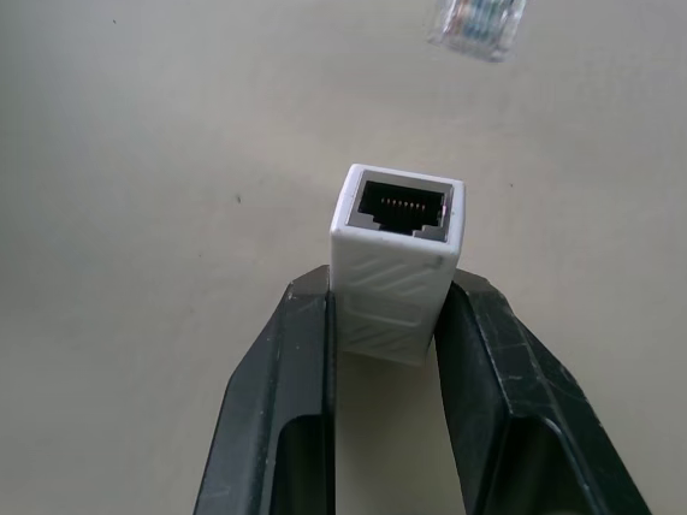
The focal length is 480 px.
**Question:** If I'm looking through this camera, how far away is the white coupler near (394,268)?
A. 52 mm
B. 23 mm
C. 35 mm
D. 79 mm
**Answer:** D.

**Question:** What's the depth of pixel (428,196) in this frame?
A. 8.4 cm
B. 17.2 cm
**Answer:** A.

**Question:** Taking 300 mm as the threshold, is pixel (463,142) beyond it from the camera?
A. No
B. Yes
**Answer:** A.

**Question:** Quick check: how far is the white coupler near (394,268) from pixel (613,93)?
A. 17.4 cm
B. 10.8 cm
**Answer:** B.

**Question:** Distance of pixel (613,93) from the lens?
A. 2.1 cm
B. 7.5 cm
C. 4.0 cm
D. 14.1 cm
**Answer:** D.

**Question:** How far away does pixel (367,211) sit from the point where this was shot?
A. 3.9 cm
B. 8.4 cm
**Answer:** B.

